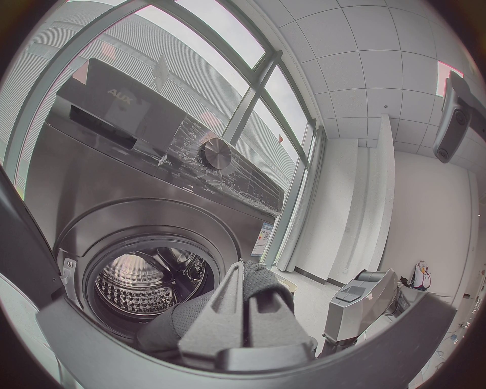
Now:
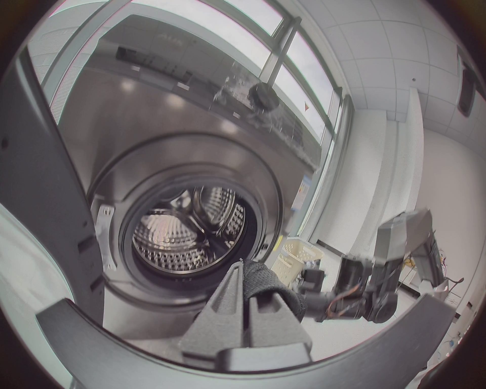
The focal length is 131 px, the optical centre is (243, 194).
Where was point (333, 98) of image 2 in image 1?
[307, 129]
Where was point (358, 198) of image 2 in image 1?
[332, 223]
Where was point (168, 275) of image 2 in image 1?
[133, 318]
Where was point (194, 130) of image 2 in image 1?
[141, 197]
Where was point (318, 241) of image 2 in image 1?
[296, 268]
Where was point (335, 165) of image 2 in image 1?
[308, 193]
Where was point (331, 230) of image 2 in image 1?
[307, 257]
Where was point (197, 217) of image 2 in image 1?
[162, 257]
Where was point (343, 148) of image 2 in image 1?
[316, 177]
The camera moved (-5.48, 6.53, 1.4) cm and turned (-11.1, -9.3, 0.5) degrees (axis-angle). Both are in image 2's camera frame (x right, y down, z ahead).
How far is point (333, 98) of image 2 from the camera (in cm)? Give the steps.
Same point in image 1: (307, 129)
Lens distortion: too large to triangulate
Depth by eye: about 169.2 cm
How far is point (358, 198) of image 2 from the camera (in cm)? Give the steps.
Same point in image 1: (332, 223)
Lens distortion: too large to triangulate
Depth by eye: about 175.3 cm
